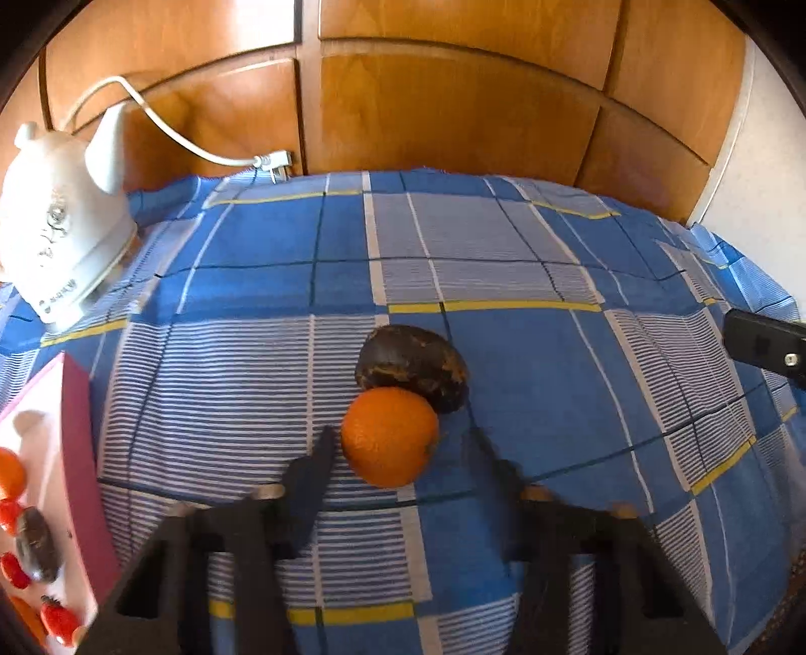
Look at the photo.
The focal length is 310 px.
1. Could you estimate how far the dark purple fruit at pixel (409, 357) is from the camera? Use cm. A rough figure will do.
about 11 centimetres
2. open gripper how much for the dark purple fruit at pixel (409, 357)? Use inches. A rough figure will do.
about 1 inch
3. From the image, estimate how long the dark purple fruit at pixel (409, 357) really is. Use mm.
about 44 millimetres
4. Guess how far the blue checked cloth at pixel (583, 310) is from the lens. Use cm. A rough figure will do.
about 20 centimetres
